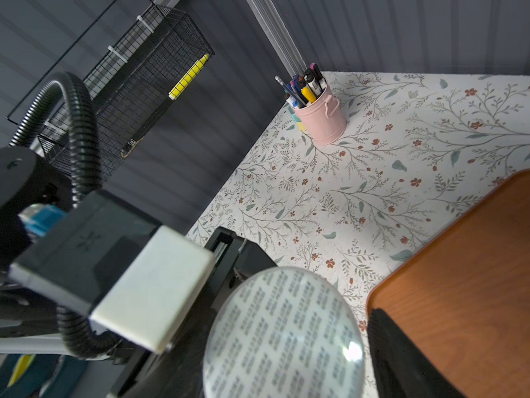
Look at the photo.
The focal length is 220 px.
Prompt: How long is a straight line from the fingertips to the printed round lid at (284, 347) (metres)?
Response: 0.022 metres

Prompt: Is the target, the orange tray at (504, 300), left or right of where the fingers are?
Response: Right

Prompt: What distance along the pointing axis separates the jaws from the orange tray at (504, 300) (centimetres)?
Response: 12.1 centimetres

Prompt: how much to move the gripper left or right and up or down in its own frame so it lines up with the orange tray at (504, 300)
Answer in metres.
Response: Right by 0.242 metres and down by 0.131 metres

